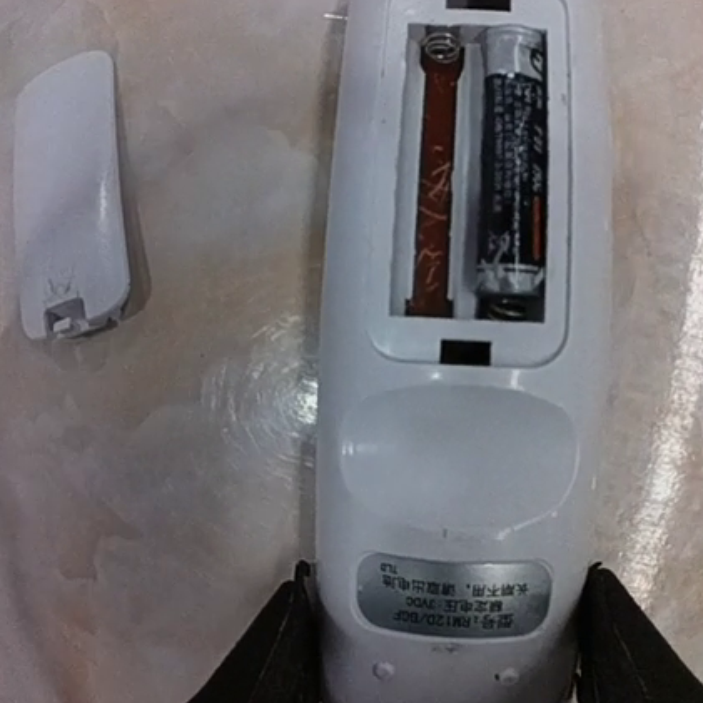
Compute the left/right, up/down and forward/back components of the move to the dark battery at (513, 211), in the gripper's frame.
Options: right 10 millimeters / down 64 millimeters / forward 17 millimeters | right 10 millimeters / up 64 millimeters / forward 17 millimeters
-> right 10 millimeters / up 64 millimeters / forward 17 millimeters
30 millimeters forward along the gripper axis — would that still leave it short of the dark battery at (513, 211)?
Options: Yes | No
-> No
